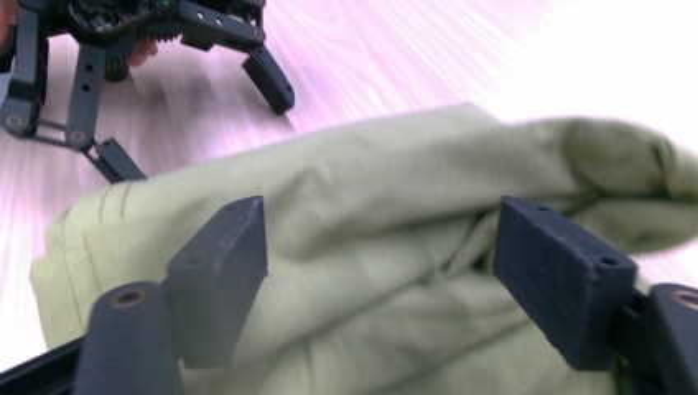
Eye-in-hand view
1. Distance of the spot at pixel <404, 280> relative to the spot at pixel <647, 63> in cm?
28.0 cm
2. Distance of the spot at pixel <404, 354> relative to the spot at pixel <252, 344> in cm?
6.2 cm
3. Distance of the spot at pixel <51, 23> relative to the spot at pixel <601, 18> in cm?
40.5 cm
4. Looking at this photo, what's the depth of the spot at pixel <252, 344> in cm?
14.1 cm
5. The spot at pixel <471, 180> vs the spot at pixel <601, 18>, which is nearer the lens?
the spot at pixel <471, 180>
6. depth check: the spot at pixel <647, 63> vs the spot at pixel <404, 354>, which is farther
the spot at pixel <647, 63>
